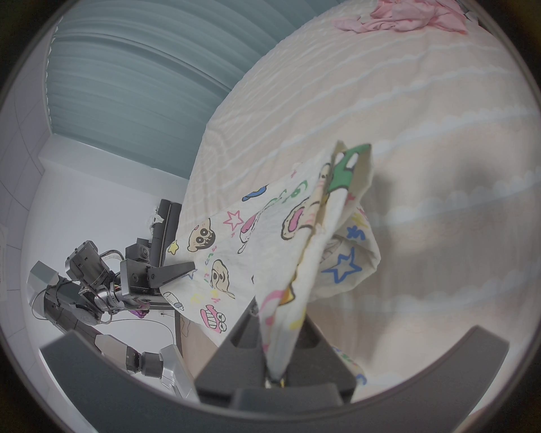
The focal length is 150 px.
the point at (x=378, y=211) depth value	11.8 centimeters.
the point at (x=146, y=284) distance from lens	15.9 centimeters.
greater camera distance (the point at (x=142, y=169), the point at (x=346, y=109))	The point at (x=142, y=169).
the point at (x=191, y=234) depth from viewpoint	17.8 centimeters.
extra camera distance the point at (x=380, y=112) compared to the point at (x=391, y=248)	2.4 centimeters.
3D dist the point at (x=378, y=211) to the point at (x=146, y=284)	30.1 centimeters.
